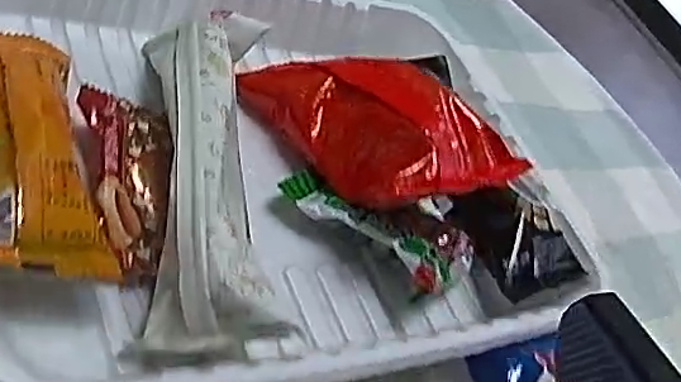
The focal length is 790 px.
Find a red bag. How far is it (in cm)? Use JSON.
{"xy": [380, 130], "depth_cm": 30.8}
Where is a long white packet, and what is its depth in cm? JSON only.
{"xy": [210, 296], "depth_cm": 22.8}
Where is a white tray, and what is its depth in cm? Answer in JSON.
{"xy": [42, 342], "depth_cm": 22.4}
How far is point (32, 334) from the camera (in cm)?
22.5
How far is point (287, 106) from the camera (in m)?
0.336
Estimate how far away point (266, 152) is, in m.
0.338
